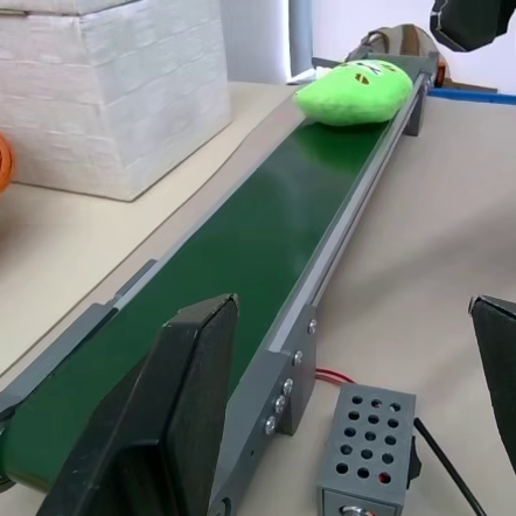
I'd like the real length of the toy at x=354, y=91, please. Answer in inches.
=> 4.5 inches.
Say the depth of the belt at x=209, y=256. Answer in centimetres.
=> Somewhere near 26.9 centimetres.
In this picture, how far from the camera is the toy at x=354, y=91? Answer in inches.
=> That's 15.9 inches.
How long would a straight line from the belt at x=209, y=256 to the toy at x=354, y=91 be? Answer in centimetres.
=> Roughly 22.5 centimetres in a straight line.
